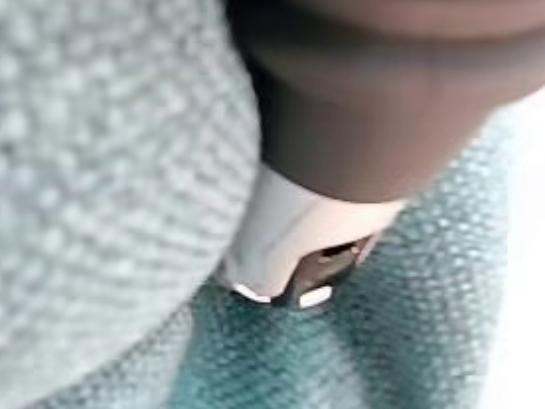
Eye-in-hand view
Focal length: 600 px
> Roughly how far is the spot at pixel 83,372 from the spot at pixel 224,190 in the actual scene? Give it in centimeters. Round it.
About 3 centimeters
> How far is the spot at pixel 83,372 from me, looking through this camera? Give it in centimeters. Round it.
About 8 centimeters
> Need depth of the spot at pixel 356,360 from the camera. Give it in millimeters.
About 110 millimeters
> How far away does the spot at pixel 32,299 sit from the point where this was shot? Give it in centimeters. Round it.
About 7 centimeters
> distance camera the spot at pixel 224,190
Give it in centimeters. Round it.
About 9 centimeters
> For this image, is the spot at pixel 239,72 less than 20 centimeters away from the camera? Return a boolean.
True
